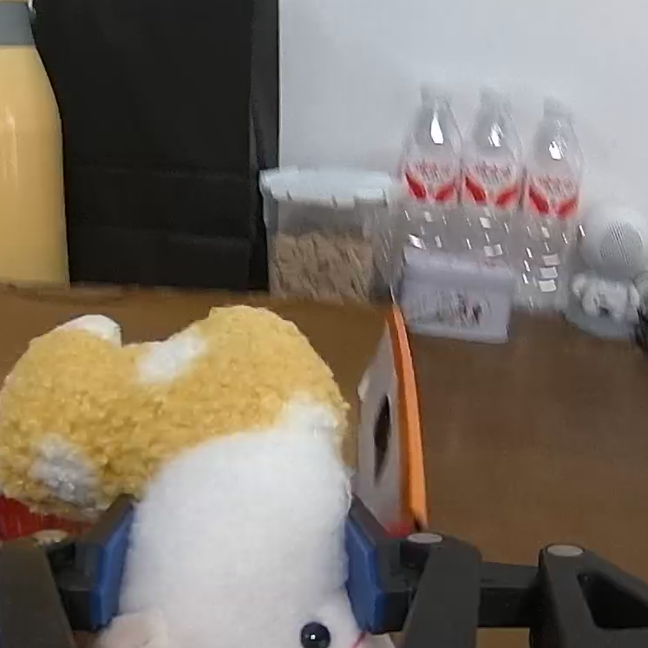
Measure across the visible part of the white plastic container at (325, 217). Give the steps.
Real size ≈ 10.0 cm
Edge pixels: (267, 233), (375, 237)
Size in pixels = √((375 - 267)² + (237 - 233)²) = 108 px
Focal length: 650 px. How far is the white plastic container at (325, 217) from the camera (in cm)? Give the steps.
Distance = focal length · real size / size in pixels = 650 · 10.0 / 108 = 60.2 cm
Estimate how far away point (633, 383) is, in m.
0.480
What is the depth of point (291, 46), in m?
0.627
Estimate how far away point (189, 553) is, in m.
0.114
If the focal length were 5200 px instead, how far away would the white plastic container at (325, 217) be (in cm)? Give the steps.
Distance = focal length · real size / size in pixels = 5200 · 10.0 / 108 = 481.5 cm
